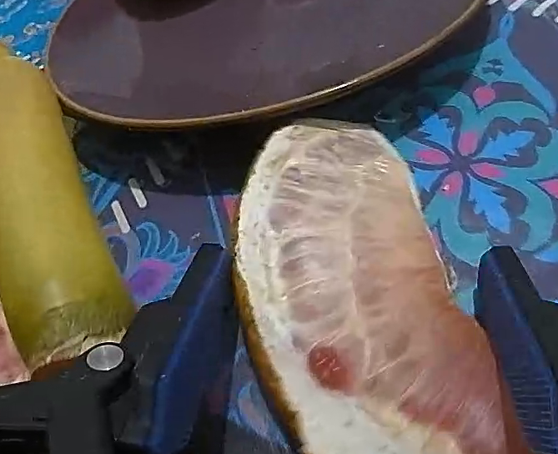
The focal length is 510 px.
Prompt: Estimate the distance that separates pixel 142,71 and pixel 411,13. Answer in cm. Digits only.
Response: 10.7

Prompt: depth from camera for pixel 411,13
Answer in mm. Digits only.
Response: 171

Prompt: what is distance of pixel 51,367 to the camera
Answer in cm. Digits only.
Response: 10.3

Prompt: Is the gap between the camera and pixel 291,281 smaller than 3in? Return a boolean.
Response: False

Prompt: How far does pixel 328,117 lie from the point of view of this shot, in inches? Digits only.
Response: 6.5

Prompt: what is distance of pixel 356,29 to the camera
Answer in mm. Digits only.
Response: 181

